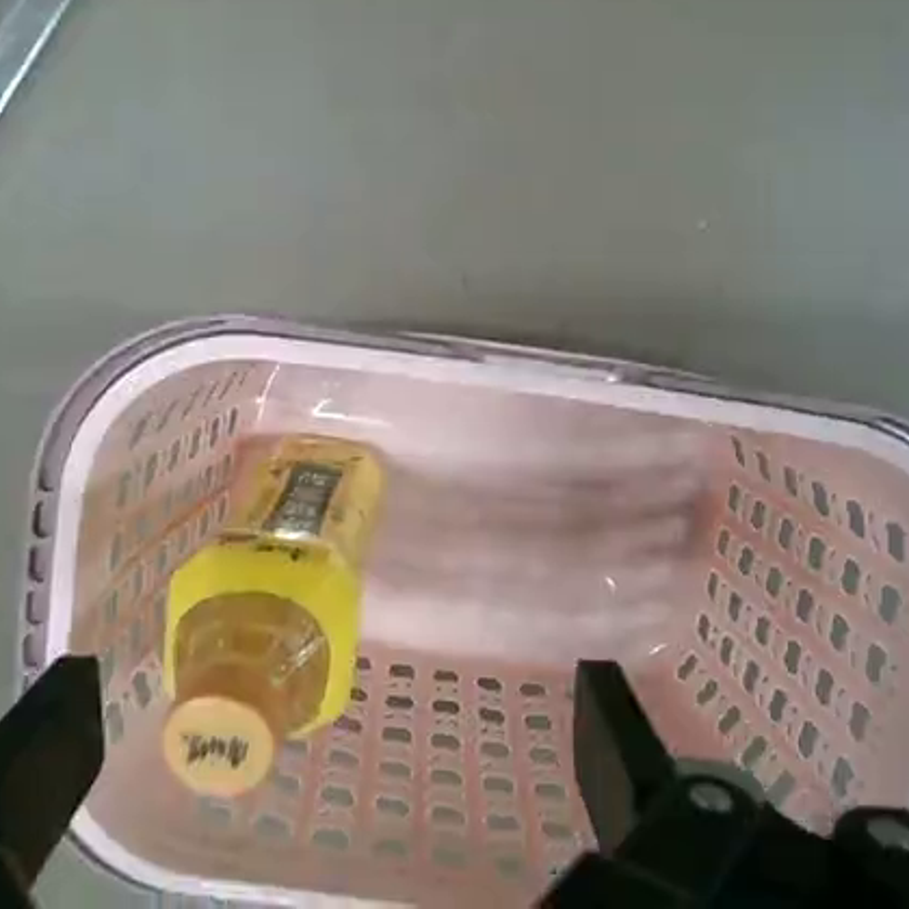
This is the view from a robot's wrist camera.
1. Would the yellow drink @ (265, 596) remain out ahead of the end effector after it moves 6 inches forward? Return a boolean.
false
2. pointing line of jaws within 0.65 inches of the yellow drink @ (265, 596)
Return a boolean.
false
